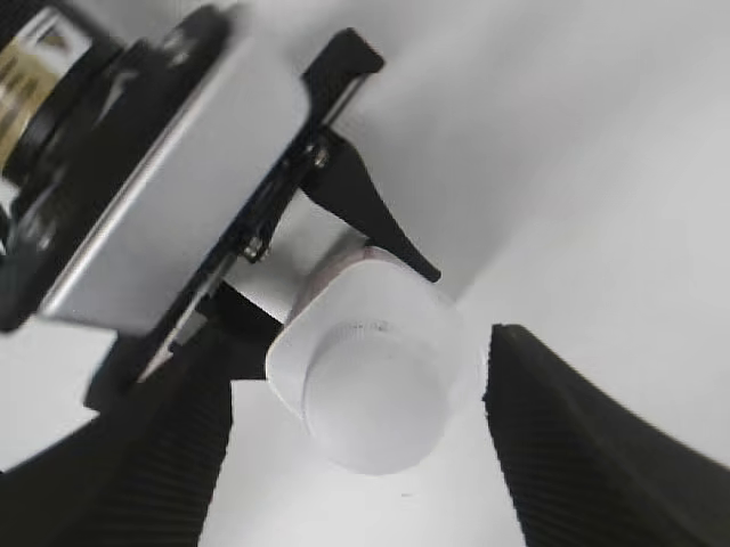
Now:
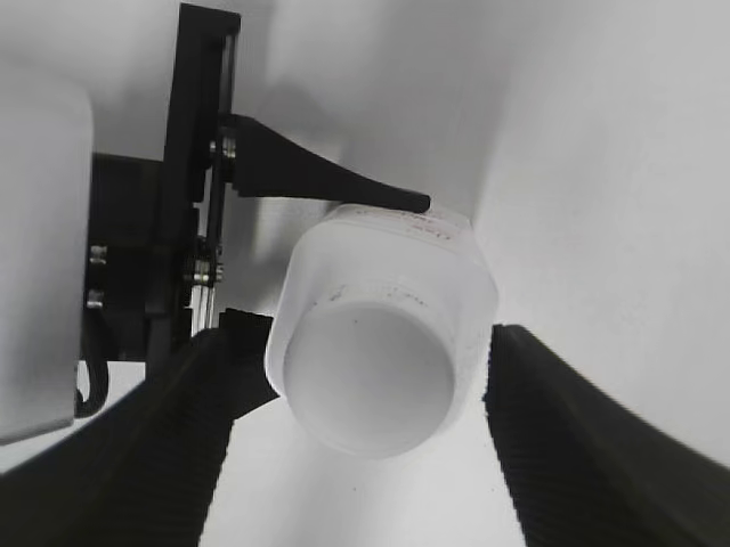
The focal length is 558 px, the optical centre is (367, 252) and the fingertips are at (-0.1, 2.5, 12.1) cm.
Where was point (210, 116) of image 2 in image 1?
[315, 121]
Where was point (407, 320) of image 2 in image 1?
[419, 365]
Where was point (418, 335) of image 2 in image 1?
[426, 377]
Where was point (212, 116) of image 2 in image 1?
[316, 122]
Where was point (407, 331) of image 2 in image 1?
[417, 375]
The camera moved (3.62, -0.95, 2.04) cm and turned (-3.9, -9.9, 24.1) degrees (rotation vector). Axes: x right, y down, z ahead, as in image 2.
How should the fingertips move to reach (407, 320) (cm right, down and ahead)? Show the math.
In image 1: (419, 365)
Lens distortion: small
Corrected for the turn = (419, 365) rotated by (3.9, 9.9, -24.1) degrees = (551, 278)
Parallax in x = 551 - 407 = 144 px
Pixels from centre = 551 - 367 = 184 px
Depth = (focal length × move right - pixels from centre × move ahead) / parallax = (558 × 3.62 - 184 × 2.04) / 144 = (2019.96 - 375.36) / 144 = 1644.6 / 144 = 11.4 cm
Right of the camera = (x - centre x) × depth / focal length = (407 - 367) × 11.4 / 558 = 0.8 cm
Down from the camera = (y - centre y) × depth / focal length = (320 - 252) × 11.4 / 558 = 1.4 cm
Offset = (right, down, depth) - fingertips = (0.8, 1.4, 11.4) - (-0.1, 2.5, 12.1) = (0.9, -1.1, -0.7) cm
Between the fingers? maybe
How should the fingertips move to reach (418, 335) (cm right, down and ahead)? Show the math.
In image 1: (426, 377)
Lens distortion: small
Corrected for the turn = (426, 377) rotated by (3.9, 9.9, -24.1) degrees = (562, 287)
Parallax in x = 562 - 418 = 144 px
Pixels from centre = 562 - 367 = 195 px
Depth = (focal length × move right - pixels from centre × move ahead) / parallax = (558 × 3.62 - 195 × 2.04) / 144 = (2019.96 - 397.8) / 144 = 1622.16 / 144 = 11.3 cm
Right of the camera = (x - centre x) × depth / focal length = (418 - 367) × 11.3 / 558 = 1.0 cm
Down from the camera = (y - centre y) × depth / focal length = (335 - 252) × 11.3 / 558 = 1.7 cm
Offset = (right, down, depth) - fingertips = (1.0, 1.7, 11.3) - (-0.1, 2.5, 12.1) = (1.1, -0.8, -0.8) cm
Between the fingers? maybe
